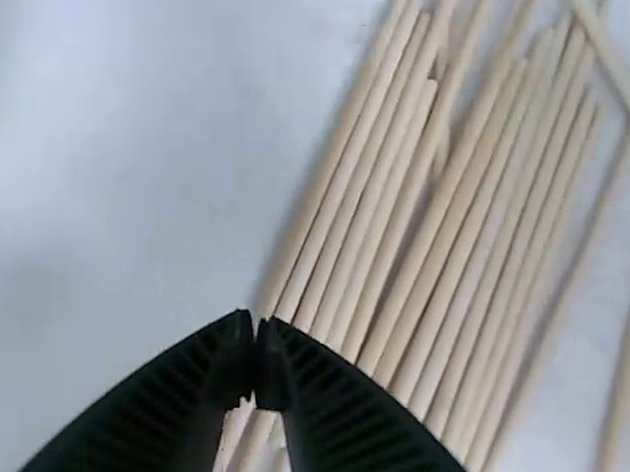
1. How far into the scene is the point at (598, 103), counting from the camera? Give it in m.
0.24 meters
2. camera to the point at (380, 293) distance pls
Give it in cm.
20 centimeters
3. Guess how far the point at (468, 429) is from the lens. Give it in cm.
20 centimeters
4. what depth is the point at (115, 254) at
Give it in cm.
19 centimeters
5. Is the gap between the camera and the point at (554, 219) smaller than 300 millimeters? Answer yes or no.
yes
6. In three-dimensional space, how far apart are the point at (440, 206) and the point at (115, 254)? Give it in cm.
11 centimeters
